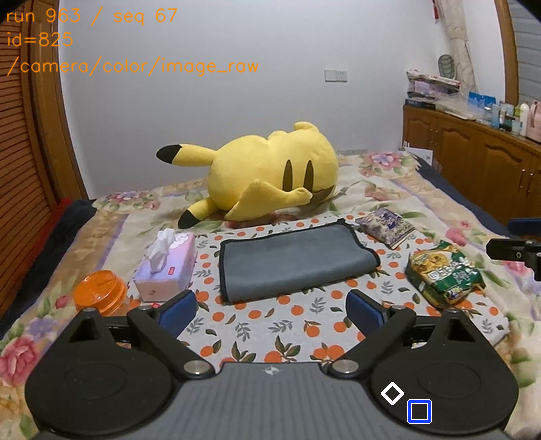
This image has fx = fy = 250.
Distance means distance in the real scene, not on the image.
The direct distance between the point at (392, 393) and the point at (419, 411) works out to 0.009 m.
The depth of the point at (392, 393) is 0.046 m.
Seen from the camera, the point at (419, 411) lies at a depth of 0.038 m.
